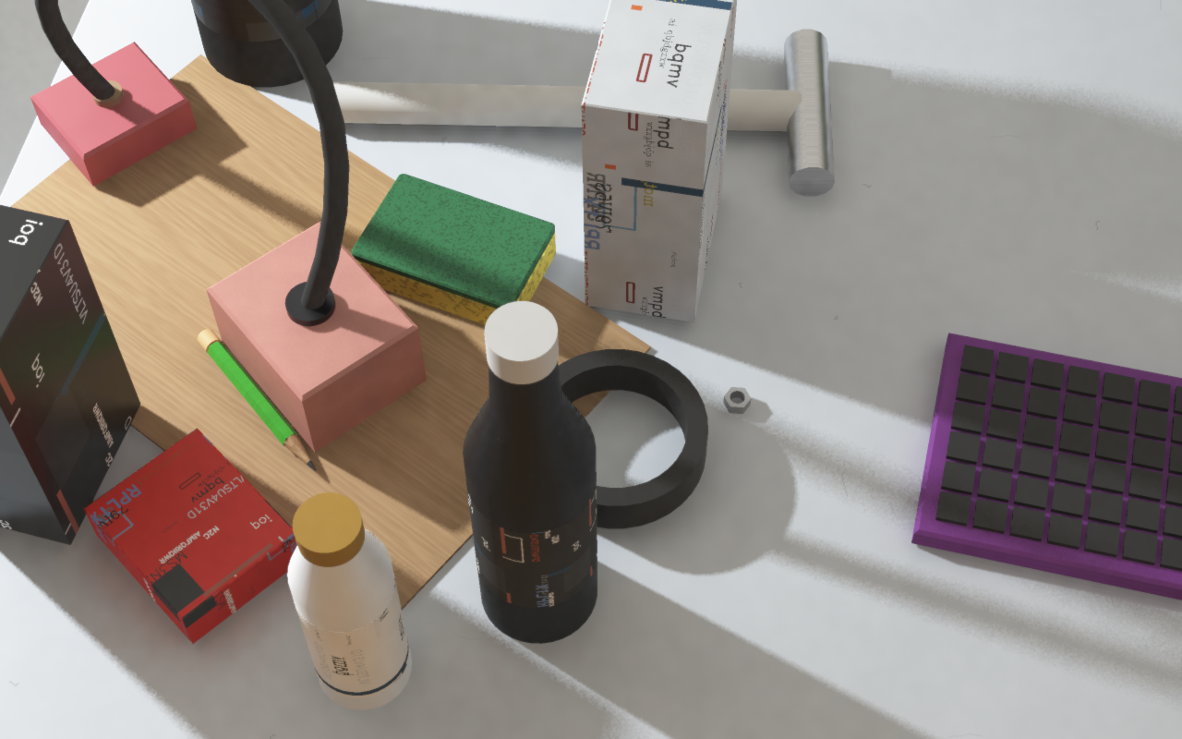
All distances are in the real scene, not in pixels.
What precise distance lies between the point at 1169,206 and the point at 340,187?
49.6cm

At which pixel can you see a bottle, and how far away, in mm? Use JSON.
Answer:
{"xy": [531, 485], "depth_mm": 803}

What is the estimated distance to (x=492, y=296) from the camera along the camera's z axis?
3.313 feet

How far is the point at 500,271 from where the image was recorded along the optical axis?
3.345 ft

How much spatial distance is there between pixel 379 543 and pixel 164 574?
144mm

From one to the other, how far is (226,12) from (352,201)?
13.4cm

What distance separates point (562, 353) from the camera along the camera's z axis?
1.021m

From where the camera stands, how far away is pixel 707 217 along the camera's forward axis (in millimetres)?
1001

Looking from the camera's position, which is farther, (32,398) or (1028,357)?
(1028,357)

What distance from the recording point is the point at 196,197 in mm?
1086

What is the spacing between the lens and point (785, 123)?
1.097 meters

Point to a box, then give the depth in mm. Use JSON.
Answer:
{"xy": [655, 152], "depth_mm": 918}

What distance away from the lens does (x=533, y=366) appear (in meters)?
0.747

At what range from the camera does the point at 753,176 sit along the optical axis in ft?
3.589

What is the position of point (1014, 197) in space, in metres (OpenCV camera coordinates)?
(0.250, -0.102, 1.084)

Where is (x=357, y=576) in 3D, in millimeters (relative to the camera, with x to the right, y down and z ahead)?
(-103, 92, 812)

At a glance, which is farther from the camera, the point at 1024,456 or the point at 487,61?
the point at 487,61

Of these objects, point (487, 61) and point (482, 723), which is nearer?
point (482, 723)
